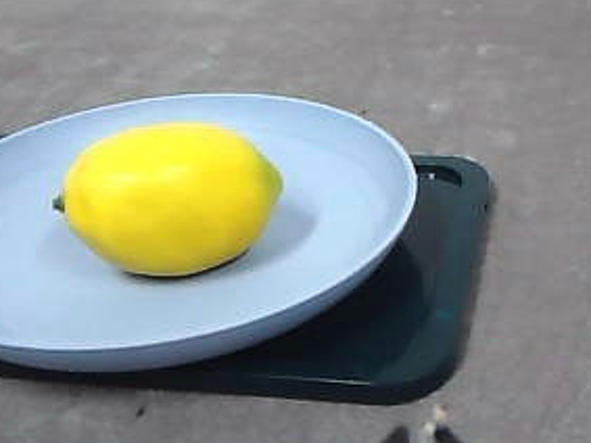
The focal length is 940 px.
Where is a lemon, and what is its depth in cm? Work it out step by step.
Pixel: (174, 197)
Edge pixels: (106, 257), (232, 132)
Size in the image = √((232 − 106)² + (257 − 132)²) = 177 px
Actual size ≈ 6.4 cm
Distance = focal length × actual size / size in the image = 940 × 6.4 / 177 = 34.0 cm
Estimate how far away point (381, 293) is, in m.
0.354
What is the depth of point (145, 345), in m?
0.295
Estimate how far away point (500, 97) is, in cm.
51.0
